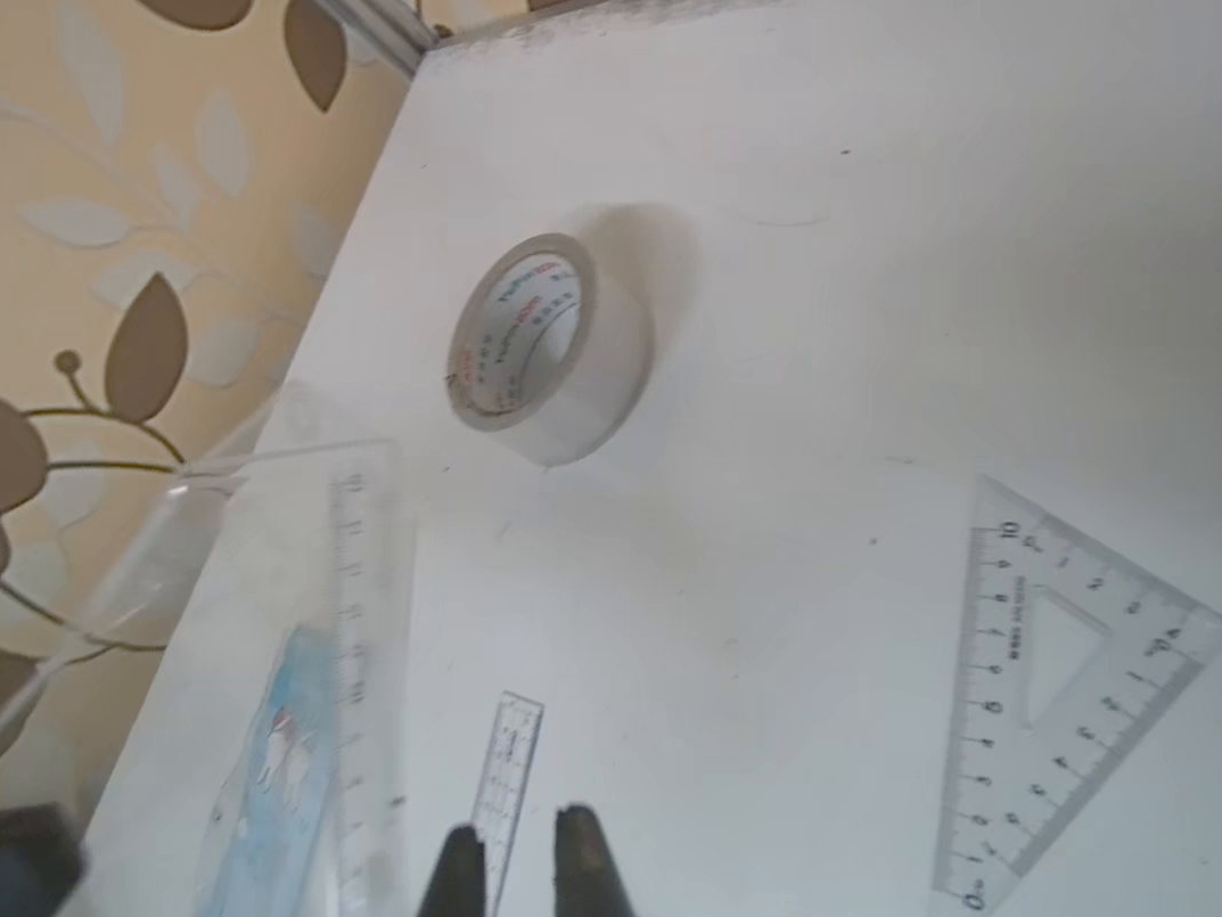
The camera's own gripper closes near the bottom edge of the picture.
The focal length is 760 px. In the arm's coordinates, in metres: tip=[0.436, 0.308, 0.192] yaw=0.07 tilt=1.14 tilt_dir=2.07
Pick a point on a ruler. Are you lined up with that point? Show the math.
Ruler: at (1088, 643)
Going straight down, the gripper lands at: (948, 887)
Offset right in the picture ≈ 0.051 m
Offset up in the picture ≈ 0.056 m
Picture right, in the arm's axes = (cos(yaw), sin(yaw)) = (cos(0.07), sin(0.07)) = (0.998, 0.070)
Picture up, in the arm's axes = (-sin(yaw), cos(yaw)) = (-0.070, 0.998)
Move = offset right × picture right + offset up × picture up = 0.051 × (0.998, 0.070) + 0.056 × (-0.070, 0.998) = (0.047, 0.059) m
New position = tip + move = (0.436, 0.308) + (0.047, 0.059) = (0.483, 0.367) m
Length of the move = √(0.047² + 0.059²) = 0.075 m
Lined up (within 0.02 m)? 0.075 ≥ 0.02, so no
